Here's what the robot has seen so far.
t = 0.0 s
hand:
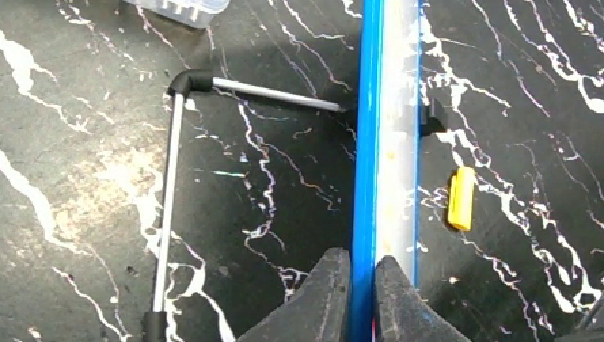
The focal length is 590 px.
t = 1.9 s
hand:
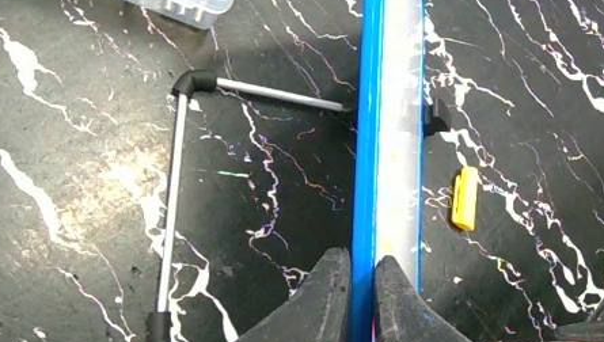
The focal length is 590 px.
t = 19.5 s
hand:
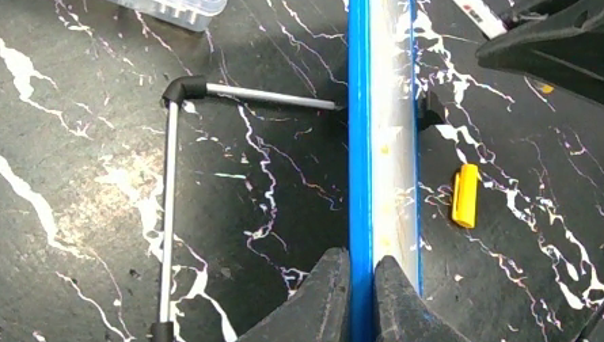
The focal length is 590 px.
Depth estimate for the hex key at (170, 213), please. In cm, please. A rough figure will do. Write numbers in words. Thirty-two centimetres.
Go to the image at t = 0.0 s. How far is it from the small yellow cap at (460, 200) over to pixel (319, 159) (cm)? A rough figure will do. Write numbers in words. Ten centimetres.
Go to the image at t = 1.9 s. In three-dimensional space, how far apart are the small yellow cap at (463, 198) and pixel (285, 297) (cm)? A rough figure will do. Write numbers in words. Fourteen centimetres.
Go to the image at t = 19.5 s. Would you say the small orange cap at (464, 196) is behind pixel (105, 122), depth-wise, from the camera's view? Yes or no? Yes.
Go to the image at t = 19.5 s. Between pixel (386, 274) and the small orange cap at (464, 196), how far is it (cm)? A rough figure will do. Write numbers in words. Twenty-seven centimetres.
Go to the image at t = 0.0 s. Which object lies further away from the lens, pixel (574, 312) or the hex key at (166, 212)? Pixel (574, 312).
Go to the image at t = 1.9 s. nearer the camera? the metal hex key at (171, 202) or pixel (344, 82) The metal hex key at (171, 202).
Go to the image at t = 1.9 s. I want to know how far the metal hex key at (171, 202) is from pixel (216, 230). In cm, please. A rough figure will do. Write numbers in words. Three centimetres.
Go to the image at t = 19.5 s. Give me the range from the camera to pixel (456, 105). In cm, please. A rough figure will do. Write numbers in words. Forty centimetres.
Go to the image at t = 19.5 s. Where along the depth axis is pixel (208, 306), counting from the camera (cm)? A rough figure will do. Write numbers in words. Thirty-two centimetres.
